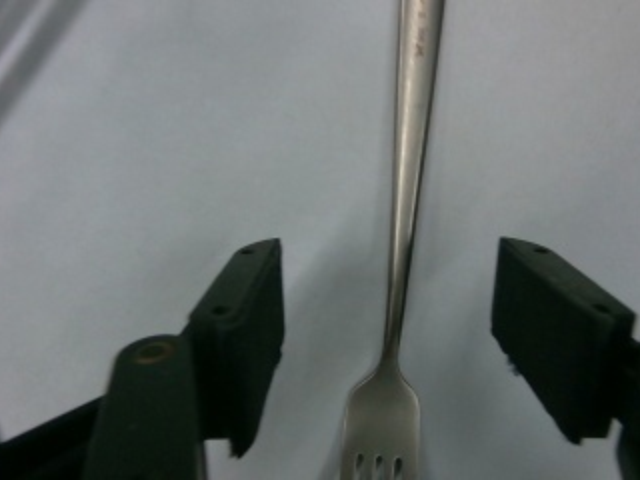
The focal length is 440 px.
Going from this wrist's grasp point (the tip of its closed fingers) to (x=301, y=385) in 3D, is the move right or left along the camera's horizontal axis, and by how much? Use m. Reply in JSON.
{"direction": "left", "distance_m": 0.024}

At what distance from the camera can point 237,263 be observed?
0.09 meters

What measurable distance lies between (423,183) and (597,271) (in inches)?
2.34

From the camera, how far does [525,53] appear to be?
0.12 m

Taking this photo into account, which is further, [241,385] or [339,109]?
[339,109]

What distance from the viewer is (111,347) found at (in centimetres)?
13.9

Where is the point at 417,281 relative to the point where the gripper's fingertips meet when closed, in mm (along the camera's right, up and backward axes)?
(11, -5, -18)

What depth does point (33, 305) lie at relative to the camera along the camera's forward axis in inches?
5.55

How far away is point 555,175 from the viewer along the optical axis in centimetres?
12.5

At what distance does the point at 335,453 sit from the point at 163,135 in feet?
0.36

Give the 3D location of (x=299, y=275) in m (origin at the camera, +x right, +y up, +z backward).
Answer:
(-0.006, -0.011, -0.133)

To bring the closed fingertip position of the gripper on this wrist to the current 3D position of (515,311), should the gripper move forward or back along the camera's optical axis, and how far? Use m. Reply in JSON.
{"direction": "back", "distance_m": 0.025}

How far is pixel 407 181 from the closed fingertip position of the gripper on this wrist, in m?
0.03

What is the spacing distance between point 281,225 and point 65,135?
7.1 cm

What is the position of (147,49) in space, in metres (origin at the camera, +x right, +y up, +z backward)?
(-0.052, 0.058, -0.134)

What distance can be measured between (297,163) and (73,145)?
6.9 centimetres

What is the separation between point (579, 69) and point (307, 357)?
11.9 cm

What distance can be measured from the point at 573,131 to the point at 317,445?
0.405 feet

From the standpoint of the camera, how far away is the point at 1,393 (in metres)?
0.14

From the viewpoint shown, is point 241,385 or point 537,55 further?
point 537,55

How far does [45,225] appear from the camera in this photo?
14.0 centimetres

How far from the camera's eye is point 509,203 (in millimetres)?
126

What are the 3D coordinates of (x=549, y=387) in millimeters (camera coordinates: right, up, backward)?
(42, -27, -76)

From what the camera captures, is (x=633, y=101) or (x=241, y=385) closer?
(x=241, y=385)

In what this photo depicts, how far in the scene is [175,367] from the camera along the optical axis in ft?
0.20
